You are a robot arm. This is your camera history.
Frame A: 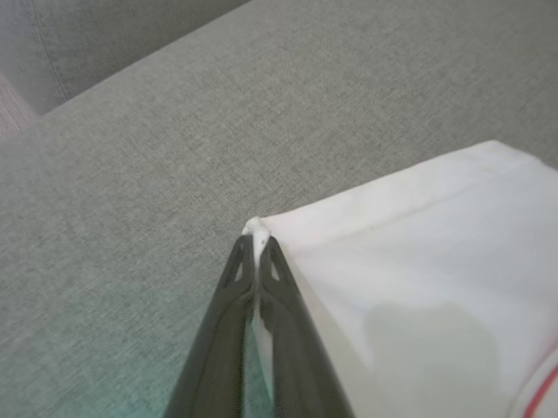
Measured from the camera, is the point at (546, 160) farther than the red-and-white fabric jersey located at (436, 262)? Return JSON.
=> {"estimate": true}
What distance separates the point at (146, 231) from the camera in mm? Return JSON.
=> {"estimate_mm": 111}
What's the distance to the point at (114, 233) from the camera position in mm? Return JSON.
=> {"estimate_mm": 110}
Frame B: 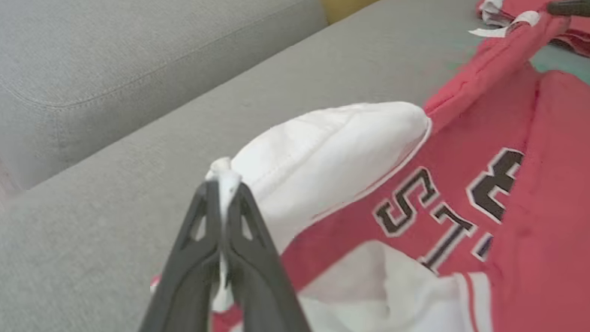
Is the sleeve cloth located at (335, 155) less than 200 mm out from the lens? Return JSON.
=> {"estimate": true}
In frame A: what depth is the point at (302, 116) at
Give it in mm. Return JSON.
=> {"estimate_mm": 139}
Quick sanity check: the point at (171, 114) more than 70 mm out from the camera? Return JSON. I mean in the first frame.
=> {"estimate": true}
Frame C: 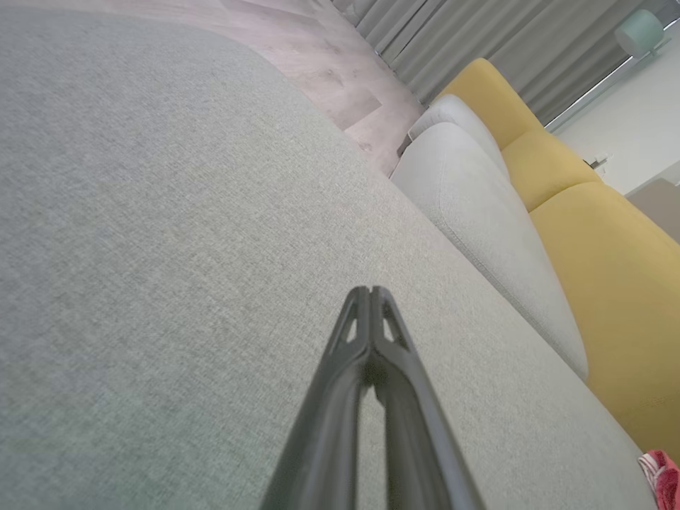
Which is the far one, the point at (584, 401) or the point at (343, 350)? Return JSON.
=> {"estimate": "point at (584, 401)"}
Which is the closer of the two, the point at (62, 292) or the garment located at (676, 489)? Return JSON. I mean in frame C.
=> {"estimate": "point at (62, 292)"}
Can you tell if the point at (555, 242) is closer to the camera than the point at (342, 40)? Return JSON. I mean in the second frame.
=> {"estimate": true}
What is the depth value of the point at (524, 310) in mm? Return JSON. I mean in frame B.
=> {"estimate_mm": 209}
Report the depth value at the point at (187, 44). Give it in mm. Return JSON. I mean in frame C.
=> {"estimate_mm": 308}
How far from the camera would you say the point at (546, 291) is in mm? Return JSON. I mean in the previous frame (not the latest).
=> {"estimate_mm": 221}
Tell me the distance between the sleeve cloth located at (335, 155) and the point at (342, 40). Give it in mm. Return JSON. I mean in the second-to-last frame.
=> {"estimate_mm": 349}
